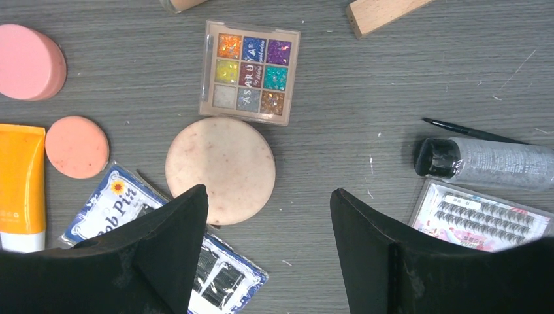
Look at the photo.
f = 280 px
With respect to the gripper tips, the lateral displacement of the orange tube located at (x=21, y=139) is 20.3 centimeters to the left.
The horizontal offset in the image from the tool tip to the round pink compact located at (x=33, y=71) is 17.9 centimeters to the left.
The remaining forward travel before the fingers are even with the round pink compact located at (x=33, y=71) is 10.7 centimeters.
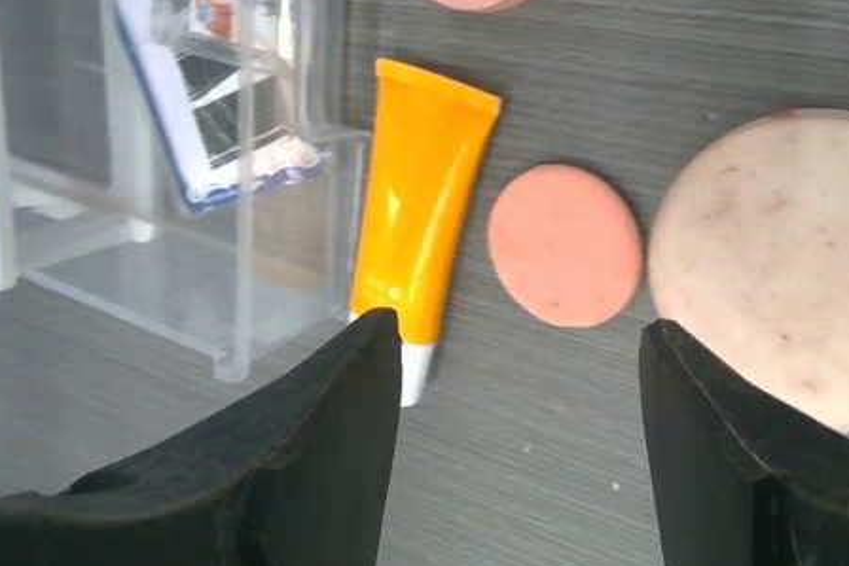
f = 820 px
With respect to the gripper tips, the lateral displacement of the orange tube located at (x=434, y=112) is 2.8 centimeters to the left.
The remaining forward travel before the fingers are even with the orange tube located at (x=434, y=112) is 11.7 centimeters.
